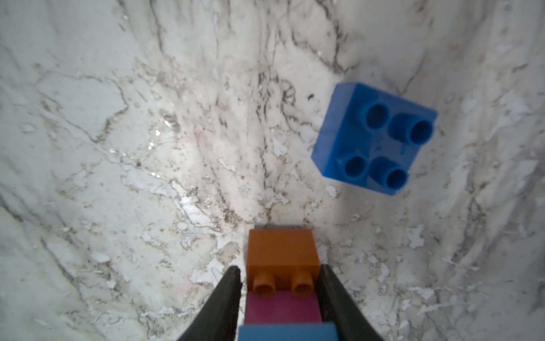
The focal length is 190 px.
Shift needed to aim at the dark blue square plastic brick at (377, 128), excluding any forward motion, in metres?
0.032 meters to the right / 0.072 meters up
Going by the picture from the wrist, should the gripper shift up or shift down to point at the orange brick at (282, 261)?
Up
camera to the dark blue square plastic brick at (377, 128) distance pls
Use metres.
0.061 meters
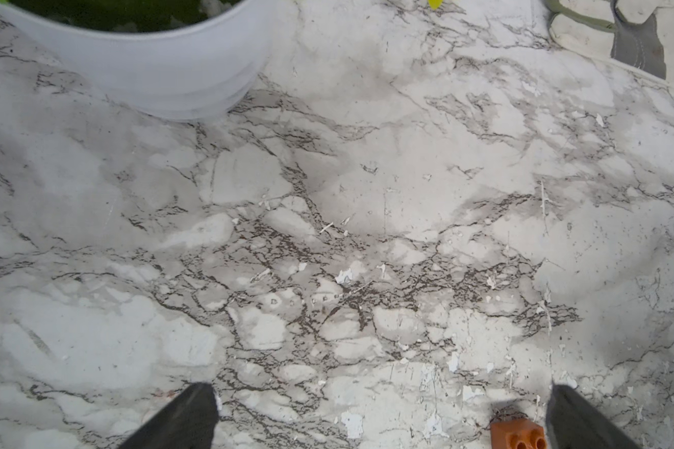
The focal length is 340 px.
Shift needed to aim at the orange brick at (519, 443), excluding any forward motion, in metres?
0.100 meters to the right / 0.160 meters down
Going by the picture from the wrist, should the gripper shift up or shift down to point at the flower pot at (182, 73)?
Up
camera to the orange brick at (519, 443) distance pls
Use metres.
0.240 meters
